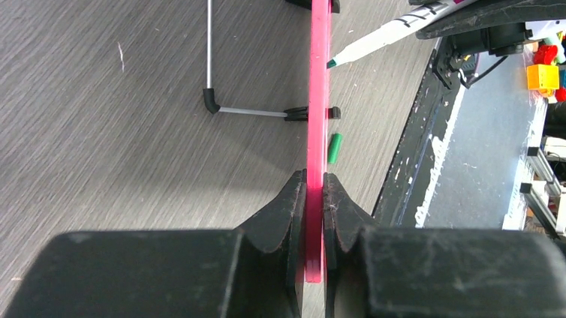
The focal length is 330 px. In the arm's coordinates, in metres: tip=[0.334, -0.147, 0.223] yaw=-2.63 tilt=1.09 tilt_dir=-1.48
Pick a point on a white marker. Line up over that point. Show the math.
White marker: at (420, 17)
Spot straight below the gripper: (181, 169)
Error right in the image ≈ 0.045 m
Error up in the image ≈ 0.078 m
Image right, in the arm's axes = (cos(yaw), sin(yaw)) = (cos(-2.63), sin(-2.63)) = (-0.872, -0.490)
Image up, in the arm's axes = (-sin(yaw), cos(yaw)) = (0.490, -0.872)
Move = error right × image right + error up × image up = 0.045 × (-0.872, -0.490) + 0.078 × (0.490, -0.872) = (-0.001, -0.090) m
Target = tip + move = (0.334, -0.147) + (-0.001, -0.090) = (0.333, -0.237) m
Length of the move = √((-0.001)² + (-0.090)²) = 0.090 m
Lined up already (within 0.02 m)? 0.090 ≥ 0.02, so no
